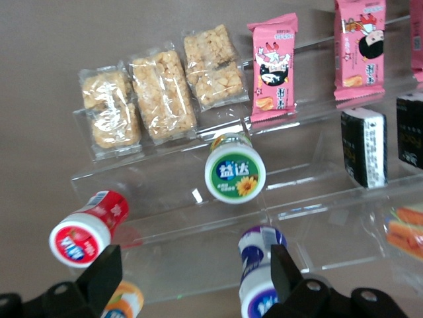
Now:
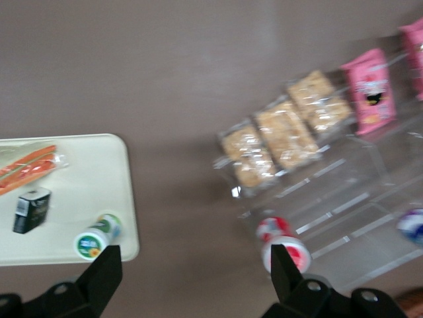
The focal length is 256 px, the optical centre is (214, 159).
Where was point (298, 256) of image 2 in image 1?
[92, 244]
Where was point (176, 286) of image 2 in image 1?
[16, 246]
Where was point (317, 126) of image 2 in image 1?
[200, 95]
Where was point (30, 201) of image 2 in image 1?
out of view
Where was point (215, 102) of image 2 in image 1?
[94, 32]
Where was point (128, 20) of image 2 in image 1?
out of view
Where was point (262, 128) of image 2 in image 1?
[136, 78]
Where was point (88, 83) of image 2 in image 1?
out of view
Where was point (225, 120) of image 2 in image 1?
[103, 60]
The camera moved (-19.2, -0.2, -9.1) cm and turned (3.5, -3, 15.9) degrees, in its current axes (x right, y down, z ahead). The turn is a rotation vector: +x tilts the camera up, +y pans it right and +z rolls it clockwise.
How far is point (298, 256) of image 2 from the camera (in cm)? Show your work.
In image 1: (92, 244)
Lens distortion: small
With the camera's turn undone = (92, 244) rotated by (-3.5, 3, -15.9) degrees = (135, 288)
Disparity in x = 135 - 298 = -163 px
Pixels from centre = 135 - 214 = -79 px
Depth = (focal length * move right - pixels from centre * move ahead) / disparity = (256 * (-19.2) - (-79) * (-9.1)) / (-163) = (-4915.2 - 718.9) / (-163) = -5634.1 / (-163) = 34.6 cm
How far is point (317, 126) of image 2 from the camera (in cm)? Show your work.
In image 1: (200, 95)
Lens distortion: small
With the camera's turn undone = (200, 95) rotated by (-3.5, 3, -15.9) degrees = (199, 116)
Disparity in x = 199 - 317 = -118 px
Pixels from centre = 199 - 214 = -15 px
Depth = (focal length * move right - pixels from centre * move ahead) / disparity = (256 * (-19.2) - (-15) * (-9.1)) / (-118) = (-4915.2 - 136.5) / (-118) = -5051.7 / (-118) = 42.8 cm
